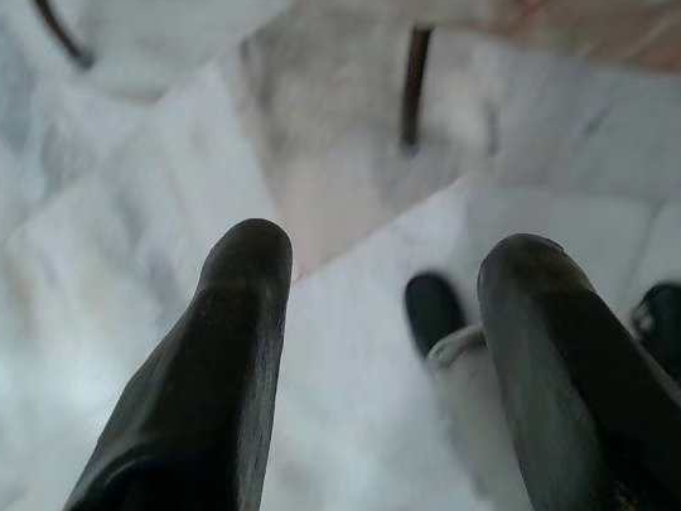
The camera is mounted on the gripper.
Q1. In the actual world, pixel x=331, y=367 is how far from pixel x=318, y=186 (m)?
A1. about 0.234 m

Q2. Pixel x=61, y=30 is how far from the camera (m)?
A2. about 0.631 m

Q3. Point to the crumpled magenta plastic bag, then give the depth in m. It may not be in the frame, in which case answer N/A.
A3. N/A

Q4. Distance of the pale marble floor at pixel x=96, y=188 from the lens (m)? It may not be in the frame, in which case answer N/A.
A4. about 0.706 m

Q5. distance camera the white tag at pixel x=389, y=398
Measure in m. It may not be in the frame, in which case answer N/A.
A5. N/A

